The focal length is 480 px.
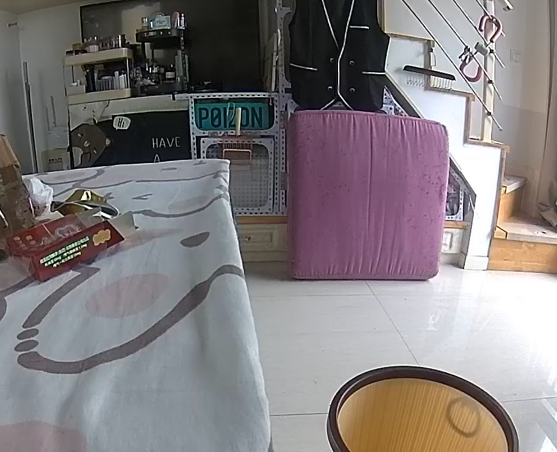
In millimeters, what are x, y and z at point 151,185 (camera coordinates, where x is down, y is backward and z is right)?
(-53, -574, -153)

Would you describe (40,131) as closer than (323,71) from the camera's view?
No

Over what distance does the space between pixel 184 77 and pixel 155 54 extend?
7.69 inches

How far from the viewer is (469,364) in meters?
1.572

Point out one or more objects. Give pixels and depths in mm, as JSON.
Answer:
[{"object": "red carton", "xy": [64, 249], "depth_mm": 296}, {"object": "table", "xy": [55, 370], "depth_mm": 184}]

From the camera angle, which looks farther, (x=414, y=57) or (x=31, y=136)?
(x=31, y=136)

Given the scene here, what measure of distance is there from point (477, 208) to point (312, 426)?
1.627 metres

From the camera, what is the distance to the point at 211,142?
216.9 centimetres

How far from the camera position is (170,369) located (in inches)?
7.28

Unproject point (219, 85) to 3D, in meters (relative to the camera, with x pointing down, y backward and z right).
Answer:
(-0.727, -2.366, -0.277)

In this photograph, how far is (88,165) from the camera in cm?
224.2

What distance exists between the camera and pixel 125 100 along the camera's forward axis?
2175mm

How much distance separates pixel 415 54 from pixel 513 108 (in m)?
0.985

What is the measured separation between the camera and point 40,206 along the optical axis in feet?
1.420

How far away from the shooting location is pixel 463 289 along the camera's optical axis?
7.181ft

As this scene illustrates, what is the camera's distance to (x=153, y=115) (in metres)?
2.197

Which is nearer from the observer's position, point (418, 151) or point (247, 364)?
point (247, 364)

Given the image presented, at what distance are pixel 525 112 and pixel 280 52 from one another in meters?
1.654
